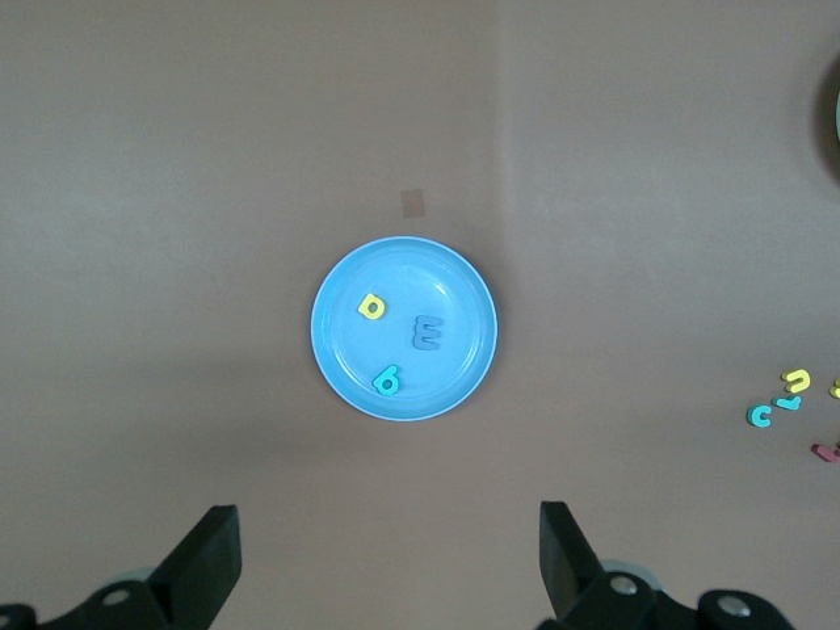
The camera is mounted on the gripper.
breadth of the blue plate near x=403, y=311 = 19.8 cm
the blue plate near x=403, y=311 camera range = 55.8 cm
